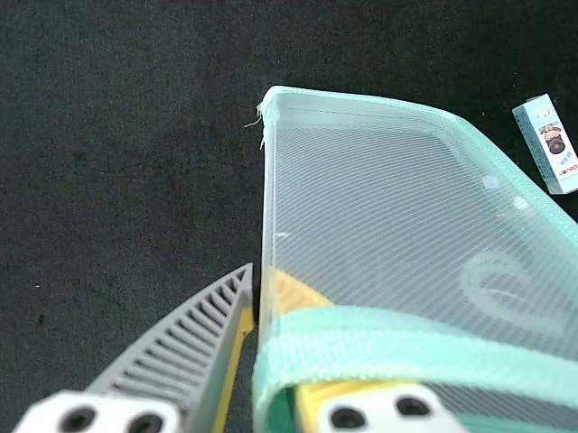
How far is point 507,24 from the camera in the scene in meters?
0.265

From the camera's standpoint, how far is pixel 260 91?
0.923 feet

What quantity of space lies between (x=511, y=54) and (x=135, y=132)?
25.6cm

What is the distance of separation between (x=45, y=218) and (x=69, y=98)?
8.8 centimetres

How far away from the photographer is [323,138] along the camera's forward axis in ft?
0.839

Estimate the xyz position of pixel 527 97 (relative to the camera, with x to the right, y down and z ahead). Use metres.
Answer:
(0.159, -0.073, 0.264)

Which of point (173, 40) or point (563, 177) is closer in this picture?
point (563, 177)

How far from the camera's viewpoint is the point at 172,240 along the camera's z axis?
0.947ft

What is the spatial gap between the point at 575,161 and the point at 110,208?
30.3cm

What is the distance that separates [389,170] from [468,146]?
2.27 inches

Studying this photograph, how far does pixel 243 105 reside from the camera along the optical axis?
0.283 meters

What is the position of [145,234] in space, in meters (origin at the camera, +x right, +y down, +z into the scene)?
(-0.094, 0.016, 0.291)

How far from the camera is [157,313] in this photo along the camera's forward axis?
291mm

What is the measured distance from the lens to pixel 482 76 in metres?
0.266

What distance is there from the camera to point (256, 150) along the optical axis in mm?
282

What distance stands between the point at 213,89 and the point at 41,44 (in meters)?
0.132

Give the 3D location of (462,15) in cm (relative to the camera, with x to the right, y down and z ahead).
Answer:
(11.9, -12.7, 26.7)

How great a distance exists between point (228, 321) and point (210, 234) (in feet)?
0.607

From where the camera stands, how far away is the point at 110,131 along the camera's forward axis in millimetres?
292
